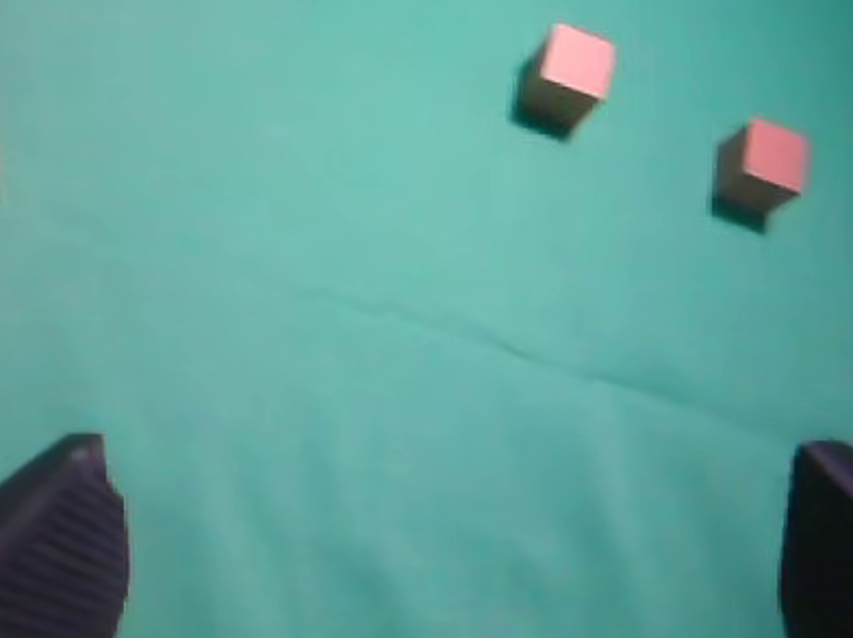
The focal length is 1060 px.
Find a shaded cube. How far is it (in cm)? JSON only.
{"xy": [765, 161], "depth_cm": 48.3}
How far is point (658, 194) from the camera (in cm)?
49.2
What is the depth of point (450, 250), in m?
0.448
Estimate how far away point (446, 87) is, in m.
0.479
